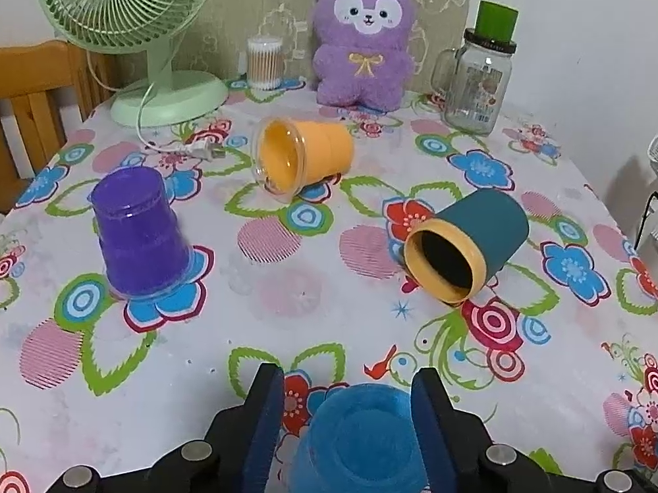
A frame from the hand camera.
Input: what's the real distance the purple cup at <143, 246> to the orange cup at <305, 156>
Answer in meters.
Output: 0.156
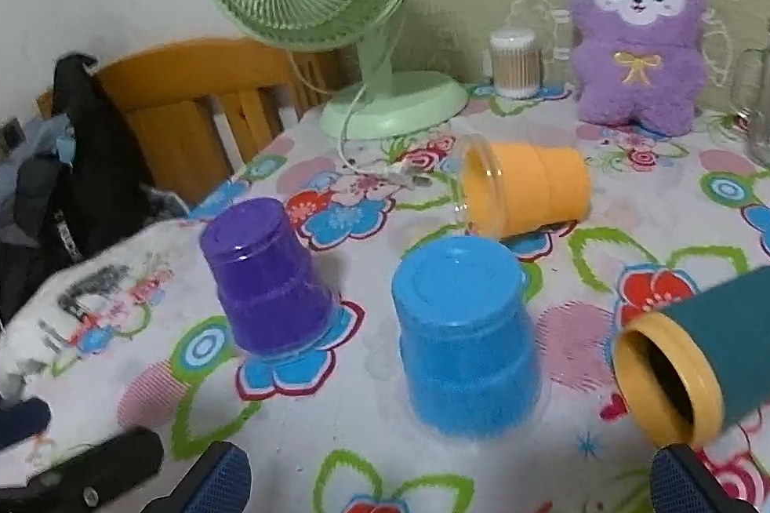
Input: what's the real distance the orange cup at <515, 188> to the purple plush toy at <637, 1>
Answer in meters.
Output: 0.270
